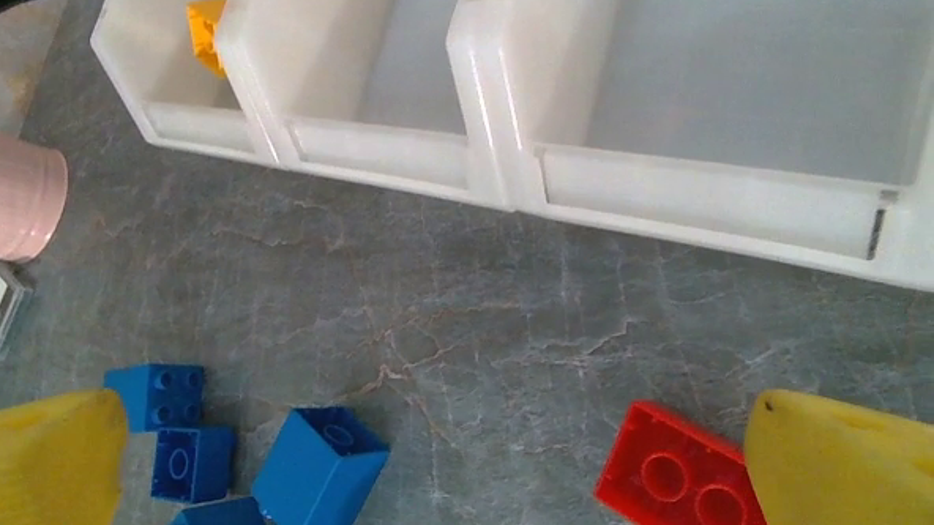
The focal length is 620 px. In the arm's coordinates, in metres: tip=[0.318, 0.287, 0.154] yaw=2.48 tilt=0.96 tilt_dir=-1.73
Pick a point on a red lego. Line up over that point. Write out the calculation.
Red lego: at (682, 486)
Going straight down, the gripper lands at: (651, 416)
Offset right in the image ~ 0.006 m
Offset up in the image ~ -0.019 m
Image right, in the arm's axes = (cos(yaw), sin(yaw)) = (cos(2.48), sin(2.48)) = (-0.789, 0.614)
Image up, in the arm's axes = (-sin(yaw), cos(yaw)) = (-0.614, -0.789)
Move = offset right * image right + offset up * image up = 0.006 * (-0.789, 0.614) + (-0.019) * (-0.614, -0.789) = (0.007, 0.019) m
Target = tip + move = (0.318, 0.287) + (0.007, 0.019) = (0.325, 0.306) m
Length of the move = sqrt(0.007**2 + 0.019**2) = 0.02025 m
Lined up before the move (within 0.02 m)? 0.02025 >= 0.02, so no
